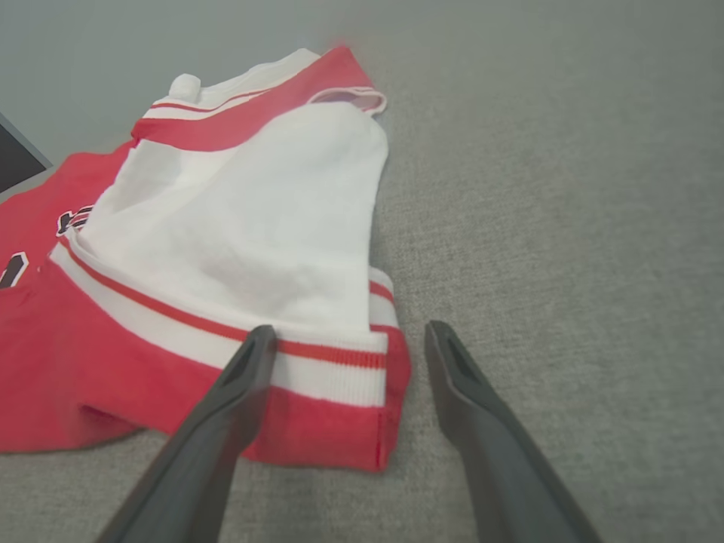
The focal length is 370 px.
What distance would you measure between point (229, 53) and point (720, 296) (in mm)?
712

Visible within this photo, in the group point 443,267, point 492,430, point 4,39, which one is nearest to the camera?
point 492,430

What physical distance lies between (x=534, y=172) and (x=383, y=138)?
0.218 ft

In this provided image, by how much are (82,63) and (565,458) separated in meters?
0.861

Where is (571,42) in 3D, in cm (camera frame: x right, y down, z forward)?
(9.4, -10.3, 17.7)

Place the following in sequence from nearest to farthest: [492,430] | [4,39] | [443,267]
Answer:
[492,430] → [443,267] → [4,39]

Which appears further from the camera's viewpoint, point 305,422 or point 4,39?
point 4,39

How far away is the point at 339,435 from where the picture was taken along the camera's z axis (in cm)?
8.9

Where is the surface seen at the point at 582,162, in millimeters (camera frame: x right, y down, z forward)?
(71, -35, 125)

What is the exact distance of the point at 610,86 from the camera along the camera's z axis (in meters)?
0.147

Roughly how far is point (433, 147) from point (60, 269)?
172mm

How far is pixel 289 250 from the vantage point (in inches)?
4.75

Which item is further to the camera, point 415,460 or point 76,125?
point 76,125

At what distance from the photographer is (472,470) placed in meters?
0.071

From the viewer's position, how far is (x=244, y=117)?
8.88 inches

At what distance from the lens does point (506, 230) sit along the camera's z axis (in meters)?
0.117

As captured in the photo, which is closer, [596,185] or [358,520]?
[358,520]

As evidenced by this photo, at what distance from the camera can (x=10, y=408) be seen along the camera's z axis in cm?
13.3

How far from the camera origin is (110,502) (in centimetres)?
10.1

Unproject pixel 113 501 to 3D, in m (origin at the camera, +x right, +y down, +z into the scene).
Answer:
(-0.074, 0.068, 0.101)

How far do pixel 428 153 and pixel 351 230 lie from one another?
2.00 inches

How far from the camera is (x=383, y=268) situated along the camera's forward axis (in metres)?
0.122

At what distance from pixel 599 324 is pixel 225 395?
8.9cm
